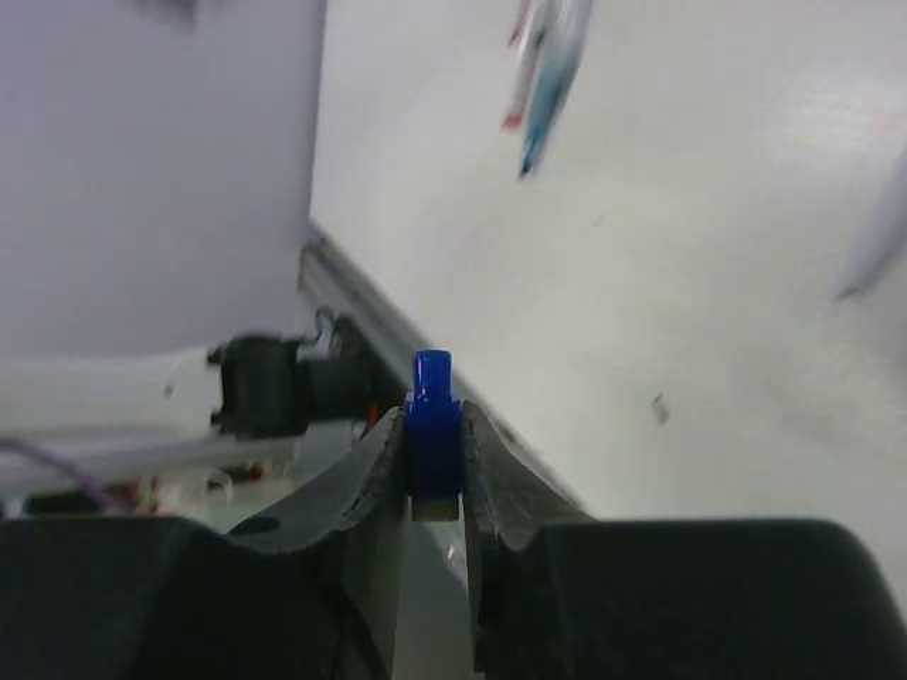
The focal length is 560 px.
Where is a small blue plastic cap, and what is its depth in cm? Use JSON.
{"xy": [432, 361], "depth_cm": 13.7}
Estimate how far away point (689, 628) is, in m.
0.030
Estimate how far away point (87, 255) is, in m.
0.625
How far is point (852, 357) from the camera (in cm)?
16.8
